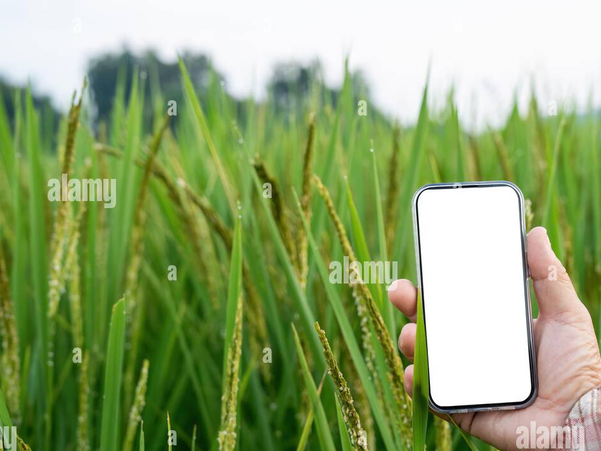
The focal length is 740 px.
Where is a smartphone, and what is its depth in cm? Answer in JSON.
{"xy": [475, 295], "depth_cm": 49.9}
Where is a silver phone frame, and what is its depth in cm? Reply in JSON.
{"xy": [525, 290], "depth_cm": 50.0}
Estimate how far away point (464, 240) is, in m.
0.50
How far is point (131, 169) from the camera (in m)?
0.64
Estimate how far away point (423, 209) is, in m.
0.51
